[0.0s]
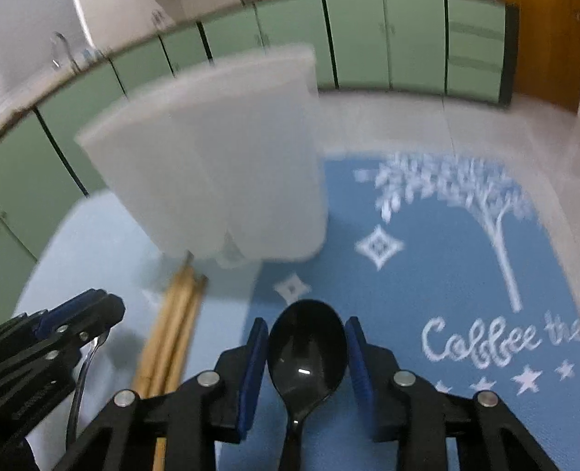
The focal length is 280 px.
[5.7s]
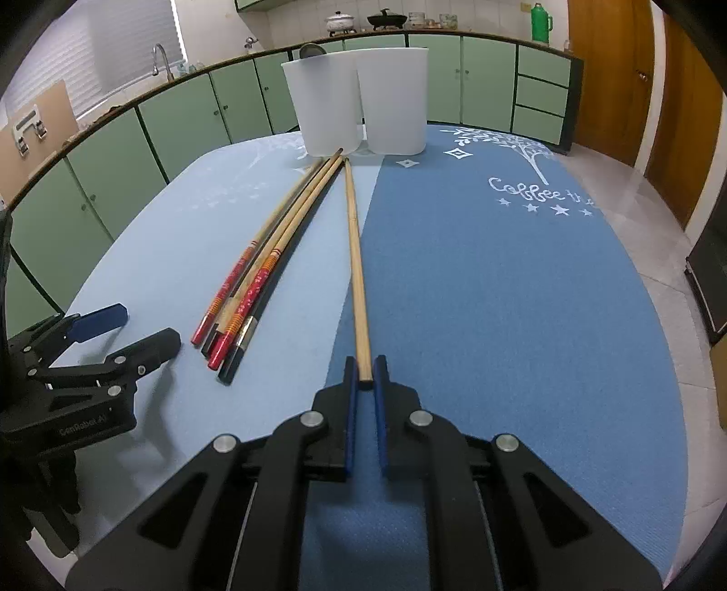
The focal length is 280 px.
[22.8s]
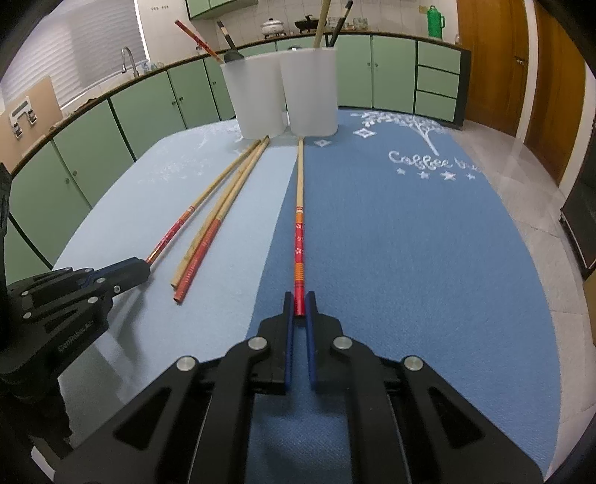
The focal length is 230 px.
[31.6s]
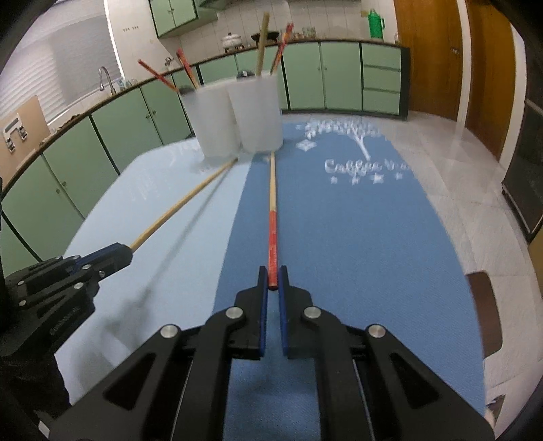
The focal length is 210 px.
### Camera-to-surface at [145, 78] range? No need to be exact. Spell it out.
One hundred sixty centimetres.

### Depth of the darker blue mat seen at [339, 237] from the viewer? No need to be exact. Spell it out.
Eighteen centimetres.

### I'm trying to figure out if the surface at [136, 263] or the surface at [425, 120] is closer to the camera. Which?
The surface at [136, 263].

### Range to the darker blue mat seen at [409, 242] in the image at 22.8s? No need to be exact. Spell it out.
Fifteen centimetres.

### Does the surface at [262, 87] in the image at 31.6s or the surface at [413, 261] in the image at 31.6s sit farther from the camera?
The surface at [262, 87] in the image at 31.6s.

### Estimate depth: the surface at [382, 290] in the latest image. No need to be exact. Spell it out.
Fourteen centimetres.

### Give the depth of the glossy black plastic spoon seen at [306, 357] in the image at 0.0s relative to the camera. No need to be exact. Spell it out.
Eleven centimetres.

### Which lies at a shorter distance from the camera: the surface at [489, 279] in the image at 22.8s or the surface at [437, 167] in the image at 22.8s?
The surface at [489, 279] in the image at 22.8s.

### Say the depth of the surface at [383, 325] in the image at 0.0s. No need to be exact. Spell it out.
Fifteen centimetres.

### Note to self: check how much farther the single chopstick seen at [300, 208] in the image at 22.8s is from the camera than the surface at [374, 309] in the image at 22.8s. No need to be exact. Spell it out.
Six centimetres.

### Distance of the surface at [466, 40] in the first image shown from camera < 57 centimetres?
No.

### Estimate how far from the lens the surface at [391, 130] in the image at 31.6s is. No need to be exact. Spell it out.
One hundred forty-four centimetres.

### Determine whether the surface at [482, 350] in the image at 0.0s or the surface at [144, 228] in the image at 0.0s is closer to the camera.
The surface at [482, 350] in the image at 0.0s.

